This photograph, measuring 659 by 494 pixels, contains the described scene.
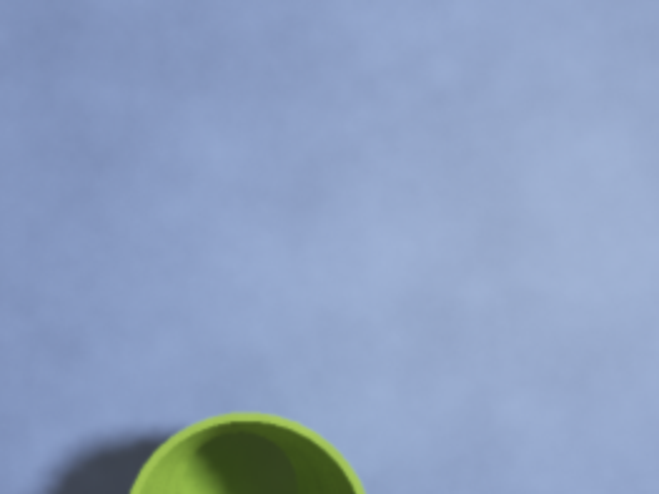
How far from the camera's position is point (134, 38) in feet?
1.10

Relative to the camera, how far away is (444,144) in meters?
0.35

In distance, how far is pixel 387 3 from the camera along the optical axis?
0.35 metres

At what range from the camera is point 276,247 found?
0.33 metres

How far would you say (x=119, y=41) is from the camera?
33.3 cm

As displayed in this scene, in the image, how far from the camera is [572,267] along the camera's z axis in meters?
0.35
